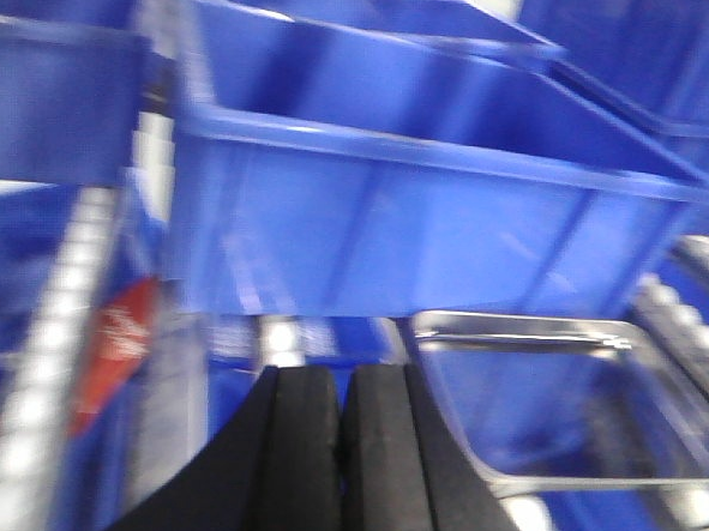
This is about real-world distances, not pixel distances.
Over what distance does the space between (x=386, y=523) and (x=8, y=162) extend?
62.2 cm

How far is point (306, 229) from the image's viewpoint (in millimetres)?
431

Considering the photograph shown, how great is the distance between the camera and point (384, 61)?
708 millimetres

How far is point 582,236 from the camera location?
52.8cm

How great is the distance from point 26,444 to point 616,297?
518 mm

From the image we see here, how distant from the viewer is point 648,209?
0.506m

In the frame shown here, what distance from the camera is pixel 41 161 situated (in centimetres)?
58.5

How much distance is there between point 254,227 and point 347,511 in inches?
13.96

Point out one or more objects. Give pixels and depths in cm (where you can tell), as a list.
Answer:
- silver tray [538, 428]
- large blue bin [418, 186]: 43.4 cm

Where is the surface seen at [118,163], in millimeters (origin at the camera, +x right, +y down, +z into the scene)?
(-248, -107, 609)

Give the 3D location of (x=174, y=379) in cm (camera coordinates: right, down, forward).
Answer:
(-12.4, 7.9, 41.1)

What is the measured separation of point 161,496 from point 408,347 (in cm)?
45.1

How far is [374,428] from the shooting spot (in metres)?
0.093

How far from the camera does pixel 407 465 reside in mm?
86

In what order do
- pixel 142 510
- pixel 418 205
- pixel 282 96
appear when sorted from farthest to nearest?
pixel 282 96 → pixel 418 205 → pixel 142 510

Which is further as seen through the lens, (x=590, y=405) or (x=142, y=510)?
(x=590, y=405)

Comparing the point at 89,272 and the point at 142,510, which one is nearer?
the point at 142,510

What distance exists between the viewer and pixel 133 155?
610 mm
